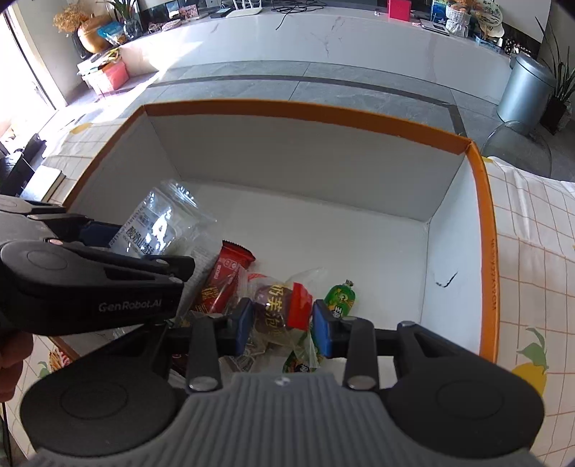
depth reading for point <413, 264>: 0.22 metres.
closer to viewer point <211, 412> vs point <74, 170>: Point <211, 412>.
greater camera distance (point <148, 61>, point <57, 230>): Point <148, 61>.
